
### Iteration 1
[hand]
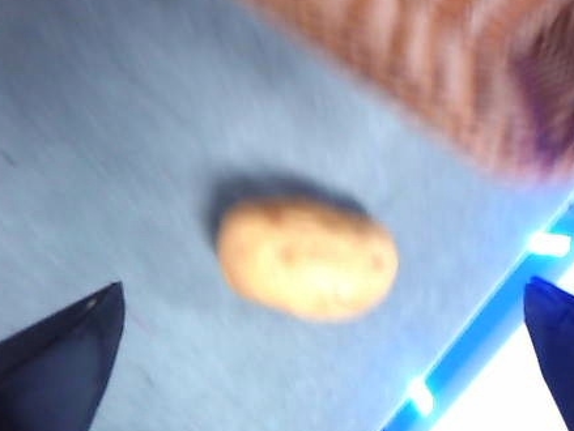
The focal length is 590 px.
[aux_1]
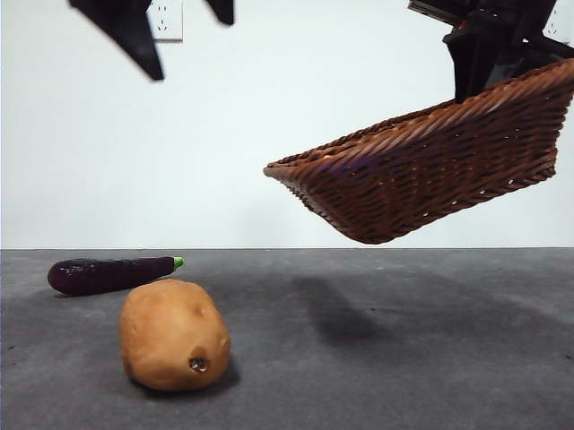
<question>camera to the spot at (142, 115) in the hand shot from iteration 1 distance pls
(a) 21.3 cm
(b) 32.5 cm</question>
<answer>b</answer>
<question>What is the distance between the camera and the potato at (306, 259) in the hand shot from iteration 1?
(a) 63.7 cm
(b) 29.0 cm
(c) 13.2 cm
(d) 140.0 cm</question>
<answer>b</answer>

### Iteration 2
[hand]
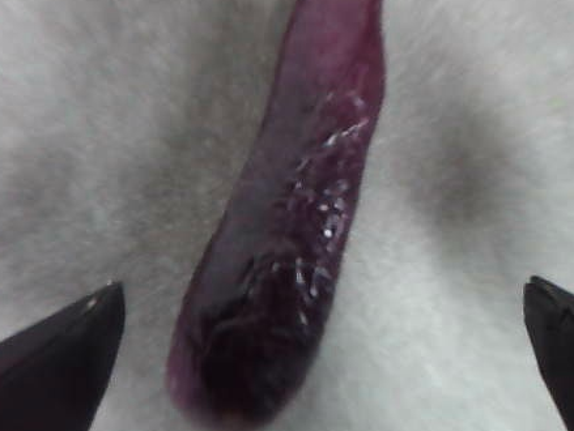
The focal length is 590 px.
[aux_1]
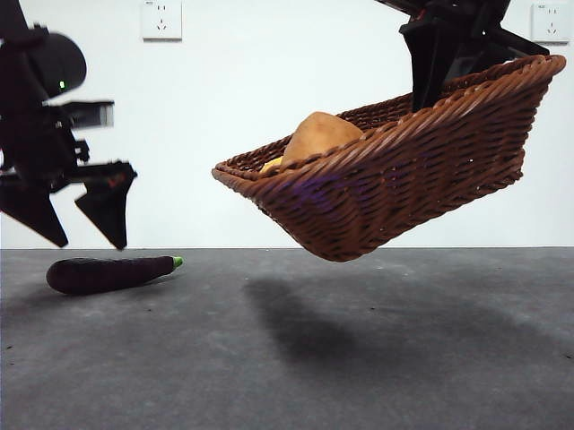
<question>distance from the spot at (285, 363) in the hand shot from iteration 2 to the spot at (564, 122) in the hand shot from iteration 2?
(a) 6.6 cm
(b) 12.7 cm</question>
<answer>b</answer>
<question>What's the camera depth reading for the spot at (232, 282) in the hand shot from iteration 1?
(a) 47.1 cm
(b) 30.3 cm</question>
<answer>b</answer>
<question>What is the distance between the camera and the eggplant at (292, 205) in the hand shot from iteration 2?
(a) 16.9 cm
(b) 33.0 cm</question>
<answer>a</answer>
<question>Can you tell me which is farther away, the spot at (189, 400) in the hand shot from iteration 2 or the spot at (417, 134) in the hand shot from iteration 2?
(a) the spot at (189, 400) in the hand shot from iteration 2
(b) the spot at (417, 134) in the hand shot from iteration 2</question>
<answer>b</answer>
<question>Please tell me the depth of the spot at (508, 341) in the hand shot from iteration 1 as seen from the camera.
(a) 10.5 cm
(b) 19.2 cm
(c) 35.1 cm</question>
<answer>c</answer>
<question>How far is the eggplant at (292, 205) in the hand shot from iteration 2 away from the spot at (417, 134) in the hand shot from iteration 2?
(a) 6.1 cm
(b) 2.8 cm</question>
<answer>a</answer>
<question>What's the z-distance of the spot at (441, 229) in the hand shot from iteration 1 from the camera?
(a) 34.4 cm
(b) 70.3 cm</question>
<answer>a</answer>
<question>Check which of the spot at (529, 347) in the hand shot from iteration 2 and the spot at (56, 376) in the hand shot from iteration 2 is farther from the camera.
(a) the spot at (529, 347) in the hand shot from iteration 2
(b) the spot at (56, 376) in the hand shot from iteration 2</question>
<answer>a</answer>
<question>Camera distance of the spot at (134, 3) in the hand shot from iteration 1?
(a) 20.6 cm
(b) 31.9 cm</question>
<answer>b</answer>
